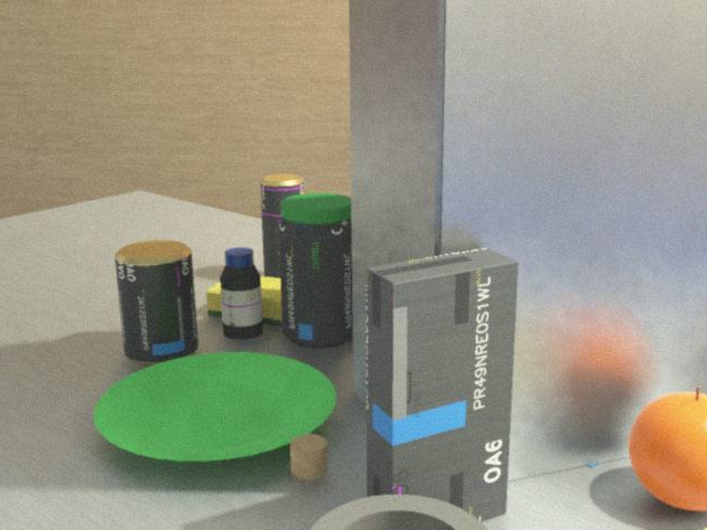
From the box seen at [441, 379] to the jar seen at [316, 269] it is 33.0 cm.
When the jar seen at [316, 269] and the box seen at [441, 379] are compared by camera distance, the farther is the jar.
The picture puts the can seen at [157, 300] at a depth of 82.9 cm.
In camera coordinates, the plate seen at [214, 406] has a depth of 75.8 cm.
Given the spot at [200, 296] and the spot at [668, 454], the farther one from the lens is the spot at [200, 296].
